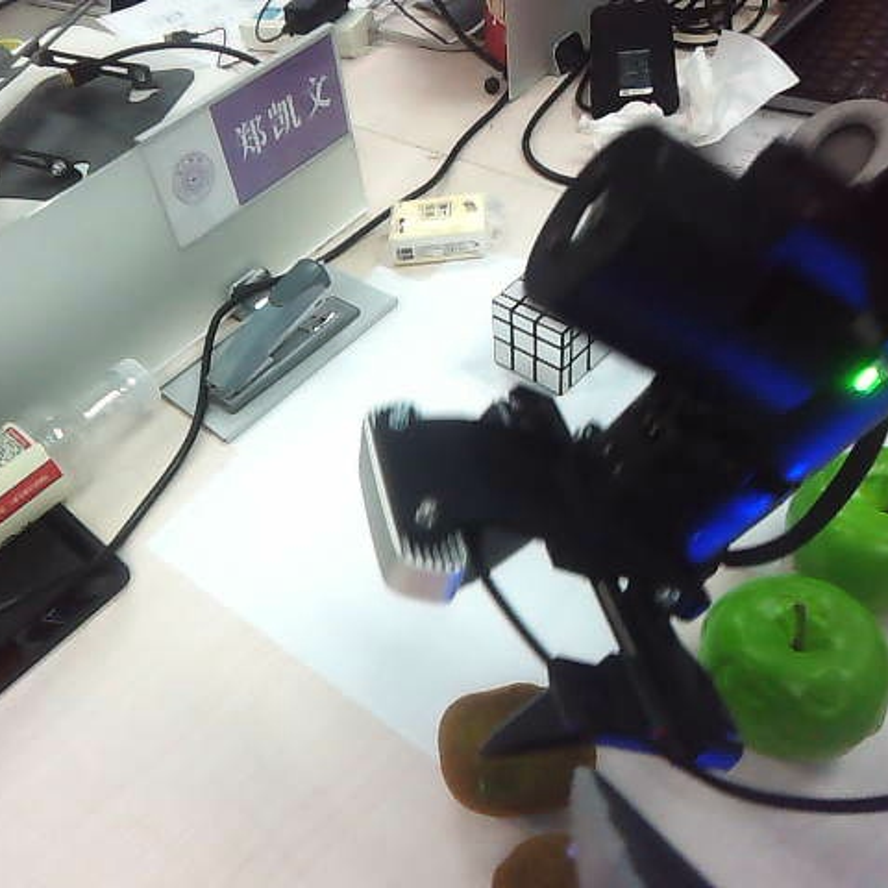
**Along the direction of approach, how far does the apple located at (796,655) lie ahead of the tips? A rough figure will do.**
21 centimetres

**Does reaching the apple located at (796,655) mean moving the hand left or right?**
right

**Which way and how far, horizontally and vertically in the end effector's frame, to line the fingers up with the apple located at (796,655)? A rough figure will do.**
right by 21 centimetres; down by 17 centimetres

